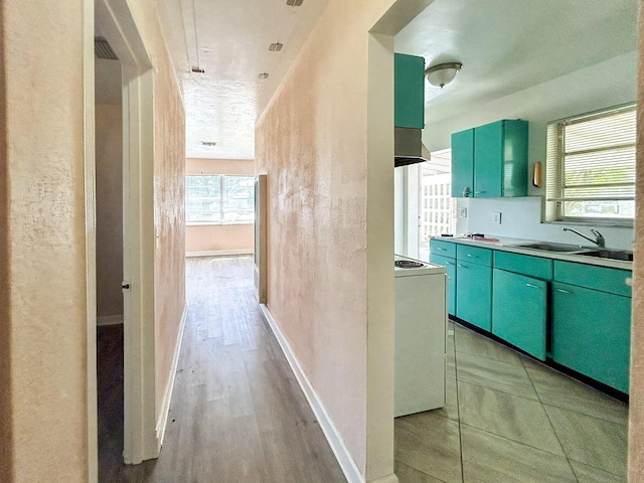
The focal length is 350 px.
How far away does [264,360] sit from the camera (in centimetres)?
299

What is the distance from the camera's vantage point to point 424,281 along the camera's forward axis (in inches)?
85.1

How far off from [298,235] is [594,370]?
7.53 feet

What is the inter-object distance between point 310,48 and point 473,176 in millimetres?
2370

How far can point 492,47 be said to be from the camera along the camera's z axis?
262 centimetres

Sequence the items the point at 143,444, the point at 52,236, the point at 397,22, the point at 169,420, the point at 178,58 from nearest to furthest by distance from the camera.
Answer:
the point at 52,236, the point at 397,22, the point at 143,444, the point at 169,420, the point at 178,58

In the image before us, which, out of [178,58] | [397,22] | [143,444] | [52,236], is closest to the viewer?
[52,236]

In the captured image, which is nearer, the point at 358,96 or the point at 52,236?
the point at 52,236

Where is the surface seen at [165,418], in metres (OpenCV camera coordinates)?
(-0.93, 1.06, 2.10)

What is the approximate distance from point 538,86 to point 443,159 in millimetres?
2145

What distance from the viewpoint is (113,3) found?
126 cm

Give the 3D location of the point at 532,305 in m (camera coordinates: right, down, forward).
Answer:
(1.72, 0.52, 2.87)

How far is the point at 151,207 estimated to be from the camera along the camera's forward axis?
182cm

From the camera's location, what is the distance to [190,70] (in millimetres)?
2947

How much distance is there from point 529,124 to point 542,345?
213cm

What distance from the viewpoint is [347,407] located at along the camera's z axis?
1.76 m

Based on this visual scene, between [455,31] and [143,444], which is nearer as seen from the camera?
[143,444]

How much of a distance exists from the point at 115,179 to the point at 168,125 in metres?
2.10

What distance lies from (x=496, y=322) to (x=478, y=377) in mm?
795

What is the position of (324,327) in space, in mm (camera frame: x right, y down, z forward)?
(15, 517, 2113)

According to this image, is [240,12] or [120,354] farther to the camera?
[120,354]

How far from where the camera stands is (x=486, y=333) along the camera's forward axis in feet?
11.3

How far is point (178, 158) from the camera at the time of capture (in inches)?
130
